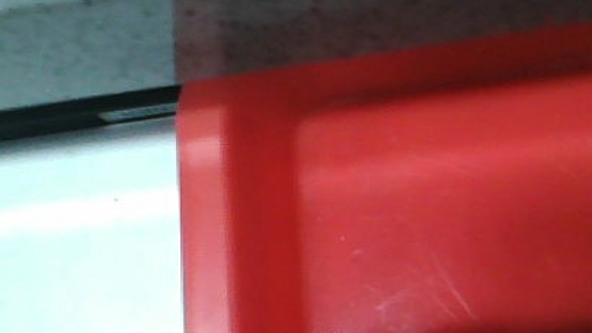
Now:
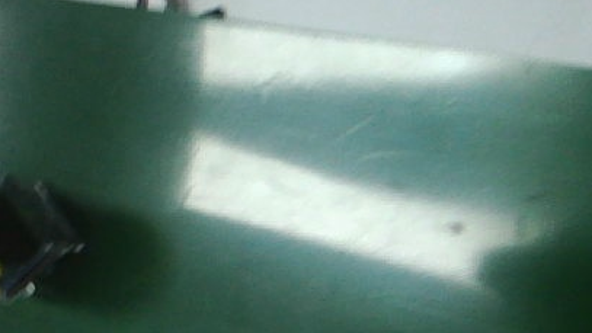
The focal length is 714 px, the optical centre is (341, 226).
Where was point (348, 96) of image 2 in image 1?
out of view
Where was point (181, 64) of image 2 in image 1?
out of view
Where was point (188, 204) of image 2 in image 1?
out of view
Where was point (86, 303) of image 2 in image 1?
out of view
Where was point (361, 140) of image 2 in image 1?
out of view
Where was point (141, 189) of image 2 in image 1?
out of view
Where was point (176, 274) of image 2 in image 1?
out of view
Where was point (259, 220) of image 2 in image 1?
out of view
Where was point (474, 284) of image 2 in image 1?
out of view
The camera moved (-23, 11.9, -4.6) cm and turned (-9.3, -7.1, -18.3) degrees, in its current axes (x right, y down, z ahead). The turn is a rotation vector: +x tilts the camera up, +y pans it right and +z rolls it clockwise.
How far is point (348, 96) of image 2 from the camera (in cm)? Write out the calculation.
Same point in image 1: out of view, so can't triangulate
Depth by eye ≈ 23.1 cm
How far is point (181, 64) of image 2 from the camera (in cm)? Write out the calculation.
Same point in image 1: out of view, so can't triangulate
Depth by eye ≈ 24.7 cm
